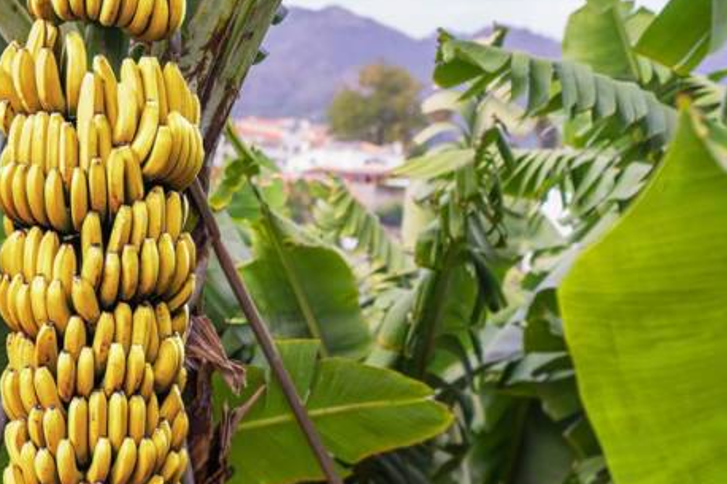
distance from point (316, 378) to the yellow banana @ (86, 118) (feet) ... 4.9
camera-nearest of point (316, 378) and point (632, 345) ... point (632, 345)
spatial distance point (72, 2) to point (632, 345) (feet) ... 3.6
